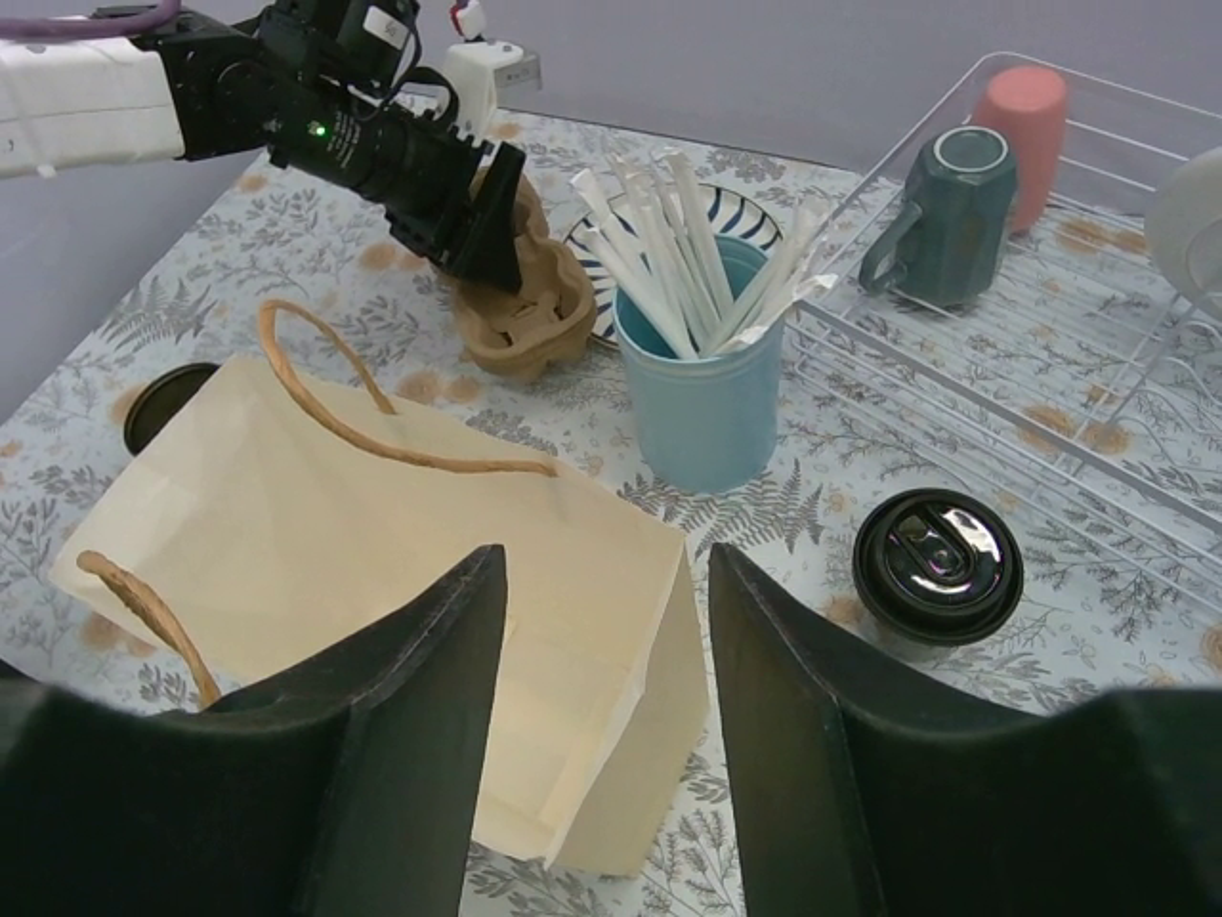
### Would pulling the dark coffee cup located at [936, 256] to the left bring it closer to the centre of the photo?
yes

### To centre the bag located at [281, 524] in view, should the wrist camera pan right or left?
left

